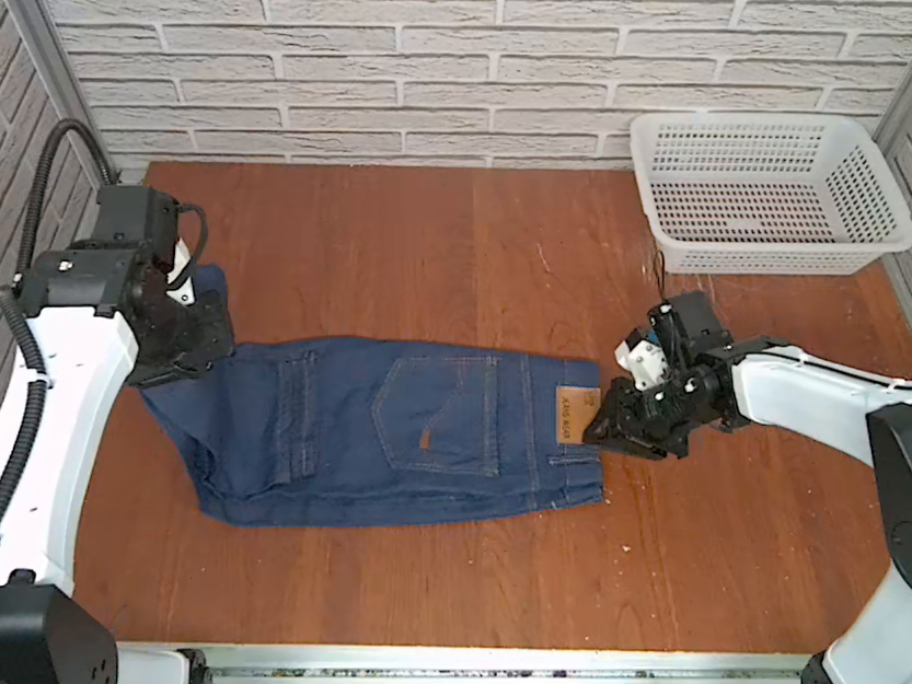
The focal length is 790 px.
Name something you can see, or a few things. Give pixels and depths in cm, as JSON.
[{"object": "white plastic laundry basket", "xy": [728, 194], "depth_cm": 123.0}]
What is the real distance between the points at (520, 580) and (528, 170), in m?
0.64
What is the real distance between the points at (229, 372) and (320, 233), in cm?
27.6
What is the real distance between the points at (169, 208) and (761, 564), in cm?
72.2
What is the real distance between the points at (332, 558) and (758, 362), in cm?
50.2
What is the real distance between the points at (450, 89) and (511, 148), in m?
0.15
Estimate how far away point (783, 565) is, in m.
0.87
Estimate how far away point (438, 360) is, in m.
1.00
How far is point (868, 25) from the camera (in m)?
1.08
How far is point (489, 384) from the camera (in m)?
0.98
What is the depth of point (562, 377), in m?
0.96
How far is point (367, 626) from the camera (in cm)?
82.4
